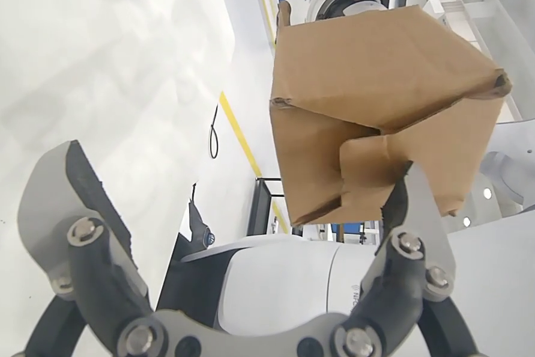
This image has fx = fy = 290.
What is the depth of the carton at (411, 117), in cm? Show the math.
Real size ≈ 8.6 cm
Edge pixels: (269, 112), (496, 121)
Apparent size = √((496 - 269)² + (121 - 112)²) = 227 px
Depth = focal length × real size / apparent size = 290 × 8.6 / 227 = 11.0 cm
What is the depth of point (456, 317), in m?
0.068
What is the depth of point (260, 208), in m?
2.632
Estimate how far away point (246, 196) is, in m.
2.456
